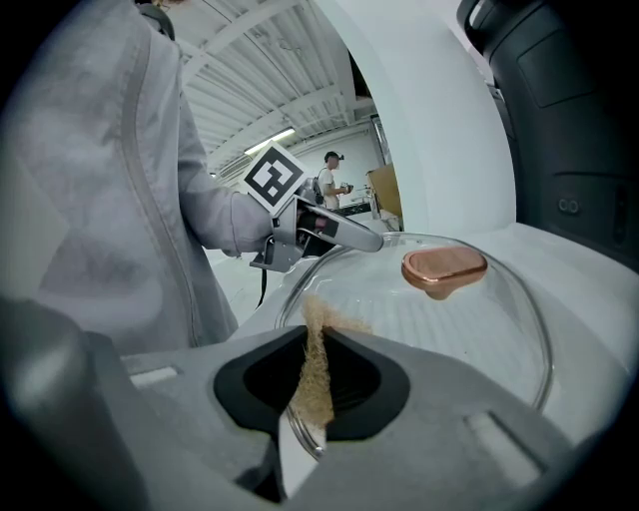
Prompt: What depth does the camera see pixel (370, 307) at, in cm? Answer in JSON.
Response: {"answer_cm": 20.2}

Prompt: Which has the larger distance to the camera, pixel (358, 134) or pixel (325, 284)? Answer in JSON.
Response: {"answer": "pixel (358, 134)"}

Prompt: Check whether the distance from the camera to pixel (308, 160) is below 530 centimeters. Answer in JSON.
Response: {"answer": true}

Prompt: What's the depth to pixel (288, 330), in cm? Answer in JSON.
Response: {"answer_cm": 9.7}

Prompt: Looking at this photo, what's the depth of pixel (324, 134), in cm? Answer in JSON.
Response: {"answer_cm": 307.7}

